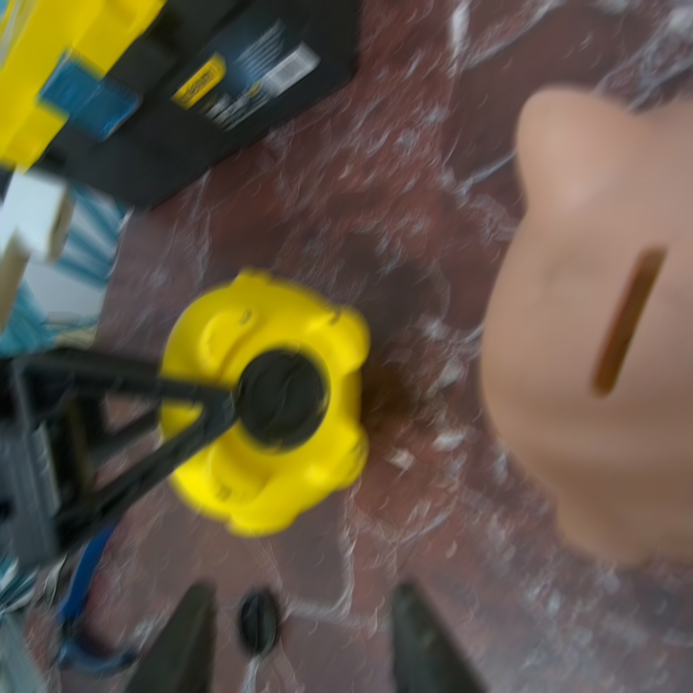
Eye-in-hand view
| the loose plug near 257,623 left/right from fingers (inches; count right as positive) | -1 |
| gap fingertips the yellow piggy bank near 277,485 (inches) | 4 |
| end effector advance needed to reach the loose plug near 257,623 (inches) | 5 |
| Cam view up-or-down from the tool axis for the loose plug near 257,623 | down |
